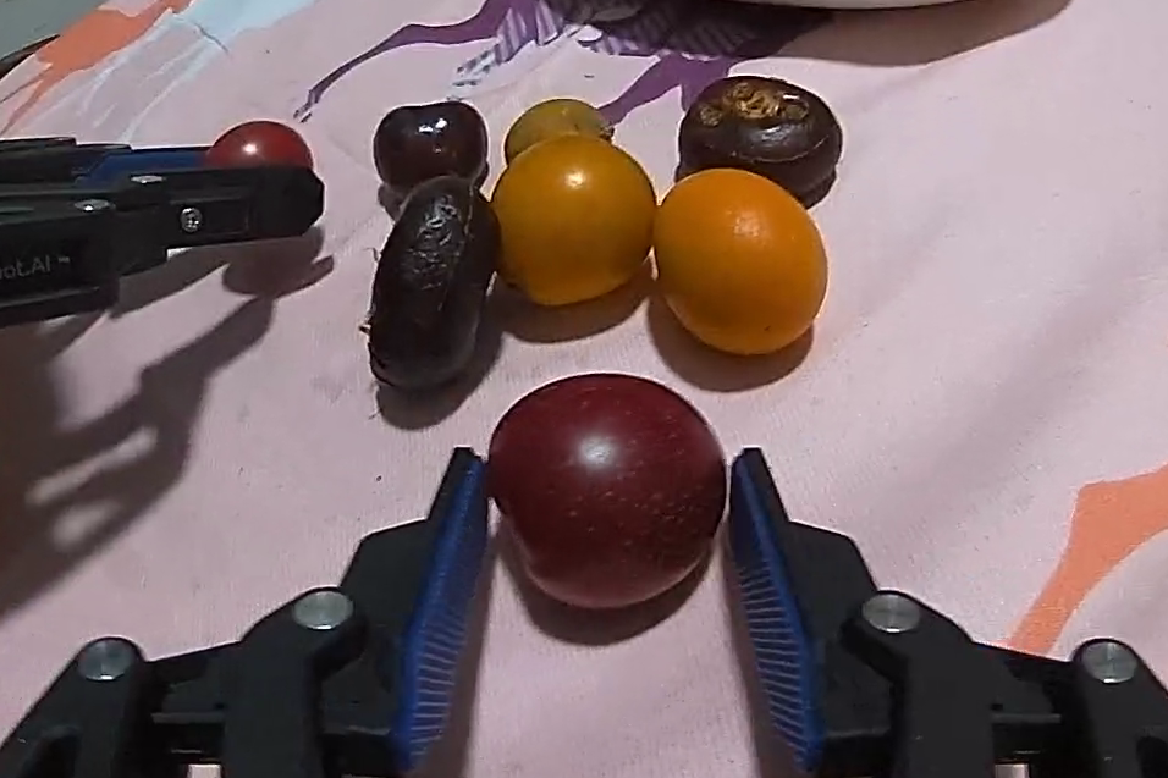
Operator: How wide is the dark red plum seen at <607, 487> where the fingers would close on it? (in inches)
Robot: Approximately 1.4in
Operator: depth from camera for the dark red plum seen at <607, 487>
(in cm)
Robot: Approximately 10.7cm
